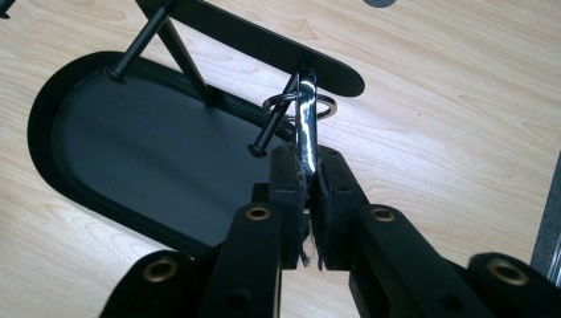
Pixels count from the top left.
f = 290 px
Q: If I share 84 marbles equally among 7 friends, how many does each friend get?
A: Each friend gets 12 marbles.
Q: Say the depth of the spot at pixel (277, 268).
A: 5.6 cm.
Q: Depth check: is the spot at pixel (40, 237) in front of the shiny metal key at (306, 125) from the camera's point of view? (yes/no)
A: No.
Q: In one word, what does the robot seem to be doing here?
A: Hanging
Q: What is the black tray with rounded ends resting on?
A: A light wood-look surface
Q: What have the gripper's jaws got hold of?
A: The jaws are pinching a shiny, silver-coloured metal piece with a ring through it.
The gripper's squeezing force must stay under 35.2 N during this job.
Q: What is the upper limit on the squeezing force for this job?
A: The squeezing force must stay under 35.2 N.
Q: How far from the camera would you say the spot at pixel (426, 219) is?
A: 29.6 cm.
Q: Tell me which of the spot at pixel (474, 81) and the spot at pixel (311, 64) is more distant from the lens.
A: The spot at pixel (474, 81).
